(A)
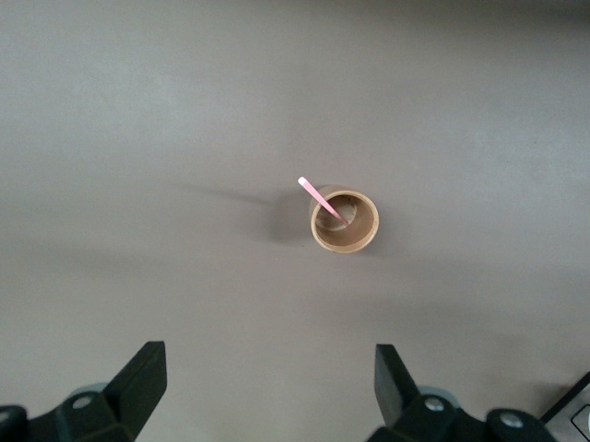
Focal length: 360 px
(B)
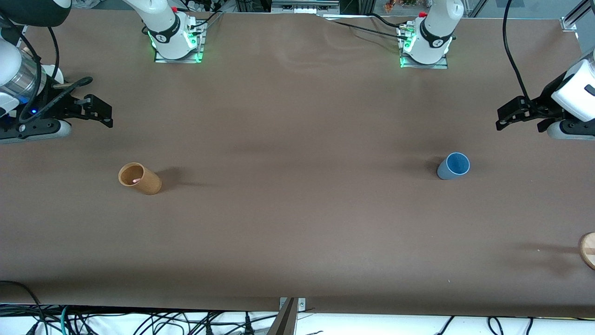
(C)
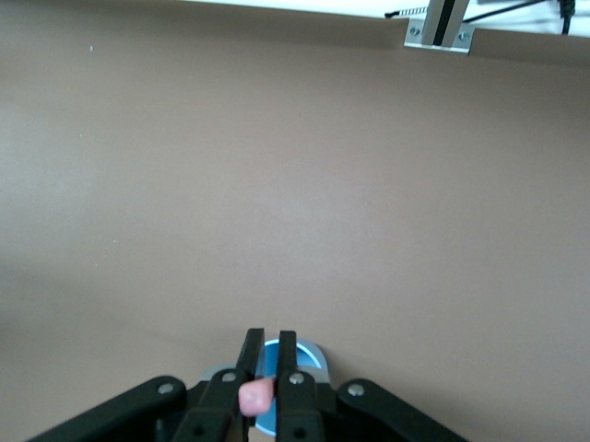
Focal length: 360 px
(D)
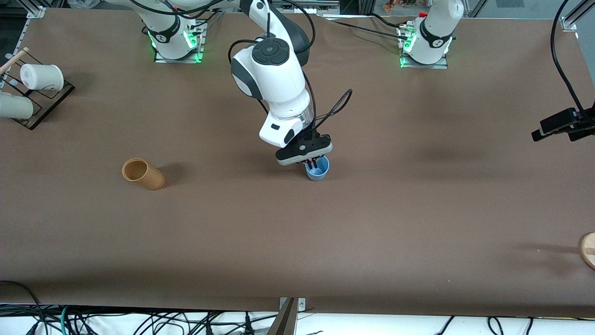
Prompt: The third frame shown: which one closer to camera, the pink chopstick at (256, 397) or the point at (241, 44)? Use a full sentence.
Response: Comparing the pink chopstick at (256, 397) with the point at (241, 44), the nearer to the camera is the pink chopstick at (256, 397).

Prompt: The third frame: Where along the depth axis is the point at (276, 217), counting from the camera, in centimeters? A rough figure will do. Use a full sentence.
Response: From where the picture was taken, the point at (276, 217) is about 44 cm away.

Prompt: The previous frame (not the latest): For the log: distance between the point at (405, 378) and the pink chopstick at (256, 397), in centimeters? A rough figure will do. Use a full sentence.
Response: The estimated distance from the pink chopstick at (256, 397) to the point at (405, 378) is 32 cm.

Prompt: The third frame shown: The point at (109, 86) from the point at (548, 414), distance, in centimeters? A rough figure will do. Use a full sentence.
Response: From the point at (109, 86) to the point at (548, 414) it is 69 cm.

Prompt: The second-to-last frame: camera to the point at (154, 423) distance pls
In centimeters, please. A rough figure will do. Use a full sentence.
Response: The point at (154, 423) is at a depth of 10 cm.

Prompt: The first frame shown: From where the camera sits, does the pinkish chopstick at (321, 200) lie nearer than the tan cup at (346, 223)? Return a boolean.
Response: true

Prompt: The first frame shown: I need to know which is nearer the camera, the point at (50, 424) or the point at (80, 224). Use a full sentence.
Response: Checking the point at (50, 424) against the point at (80, 224), the one with less depth is the point at (50, 424).

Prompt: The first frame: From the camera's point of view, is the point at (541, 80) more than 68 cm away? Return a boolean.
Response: false

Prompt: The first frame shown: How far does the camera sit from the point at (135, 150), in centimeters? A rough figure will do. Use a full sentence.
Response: From where the picture was taken, the point at (135, 150) is about 55 cm away.

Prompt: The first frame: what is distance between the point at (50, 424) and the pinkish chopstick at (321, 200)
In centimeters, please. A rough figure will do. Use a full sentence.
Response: The straight-line distance between the point at (50, 424) and the pinkish chopstick at (321, 200) is 35 cm.

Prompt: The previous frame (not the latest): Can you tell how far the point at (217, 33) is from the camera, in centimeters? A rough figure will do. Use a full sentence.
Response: Looking through the camera, the point at (217, 33) is about 51 cm away.

